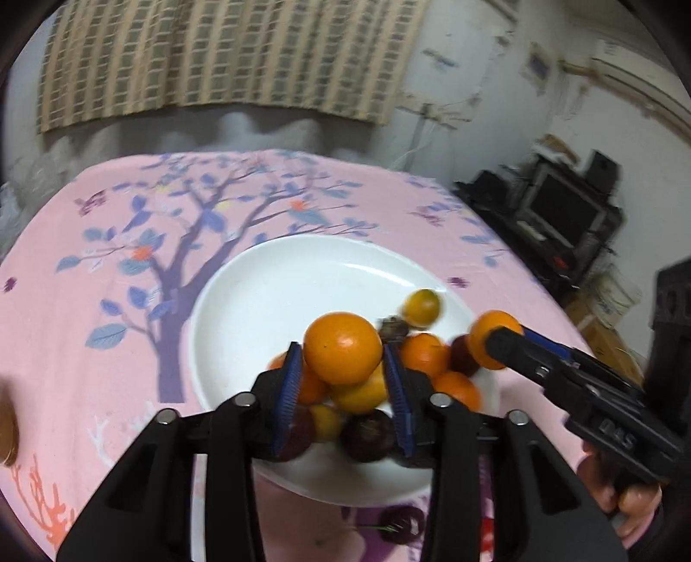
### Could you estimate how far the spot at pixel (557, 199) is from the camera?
about 102.4 cm

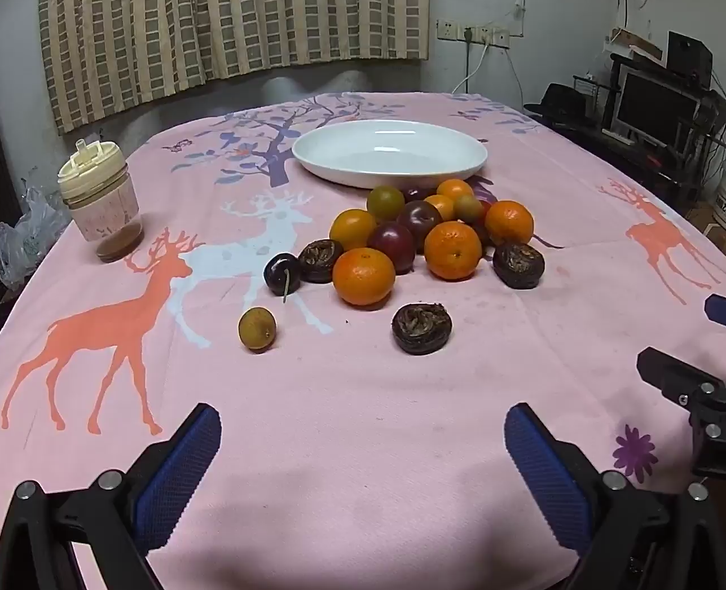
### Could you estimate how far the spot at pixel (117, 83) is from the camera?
about 83.0 cm

